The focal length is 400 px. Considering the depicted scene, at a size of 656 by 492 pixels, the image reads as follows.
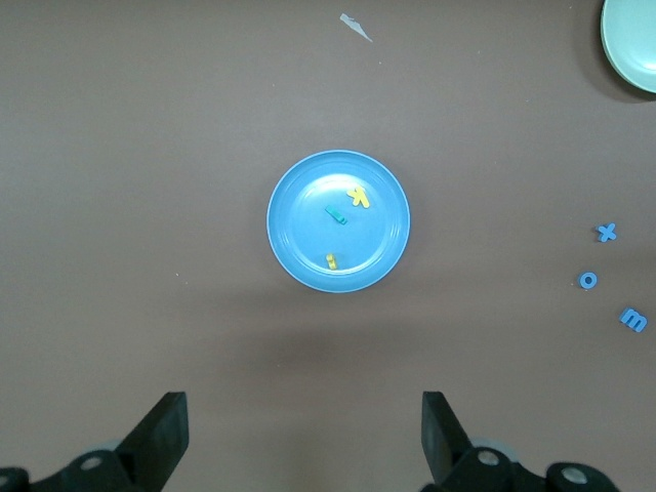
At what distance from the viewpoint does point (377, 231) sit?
1.860 ft

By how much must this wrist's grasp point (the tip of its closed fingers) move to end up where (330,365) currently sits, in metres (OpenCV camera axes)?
(0.009, 0.111, 0.435)

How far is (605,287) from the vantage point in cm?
59.0

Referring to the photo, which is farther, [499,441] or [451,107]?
[499,441]

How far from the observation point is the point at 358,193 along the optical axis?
559 mm

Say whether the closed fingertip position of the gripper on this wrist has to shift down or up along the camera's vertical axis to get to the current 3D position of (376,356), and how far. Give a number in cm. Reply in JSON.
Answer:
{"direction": "down", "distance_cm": 9.7}

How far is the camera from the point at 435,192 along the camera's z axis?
1.866 ft

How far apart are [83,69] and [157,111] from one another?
11.3 cm

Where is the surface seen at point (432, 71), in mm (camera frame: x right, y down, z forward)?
(140, -248, 548)

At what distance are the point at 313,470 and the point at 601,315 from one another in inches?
19.82

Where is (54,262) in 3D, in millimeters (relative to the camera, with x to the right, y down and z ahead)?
(-403, 18, 573)

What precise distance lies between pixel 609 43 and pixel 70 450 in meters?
0.98

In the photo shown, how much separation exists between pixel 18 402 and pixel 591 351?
877mm

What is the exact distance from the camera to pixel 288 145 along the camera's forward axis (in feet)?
1.83

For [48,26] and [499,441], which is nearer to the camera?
[48,26]

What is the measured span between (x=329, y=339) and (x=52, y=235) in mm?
429

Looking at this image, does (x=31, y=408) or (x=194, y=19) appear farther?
(x=31, y=408)

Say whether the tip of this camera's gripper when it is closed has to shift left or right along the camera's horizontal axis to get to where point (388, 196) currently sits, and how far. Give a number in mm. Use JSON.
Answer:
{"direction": "right", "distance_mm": 91}

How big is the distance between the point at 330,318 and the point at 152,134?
36.4 centimetres

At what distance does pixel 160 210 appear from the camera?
0.57 m

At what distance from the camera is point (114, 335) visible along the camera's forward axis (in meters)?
0.59

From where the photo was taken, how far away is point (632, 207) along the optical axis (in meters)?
0.58

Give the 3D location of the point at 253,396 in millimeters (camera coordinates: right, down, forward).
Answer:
(-118, 222, 603)

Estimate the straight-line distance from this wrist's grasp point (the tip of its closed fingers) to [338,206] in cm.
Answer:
41.8

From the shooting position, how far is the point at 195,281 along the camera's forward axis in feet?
1.90
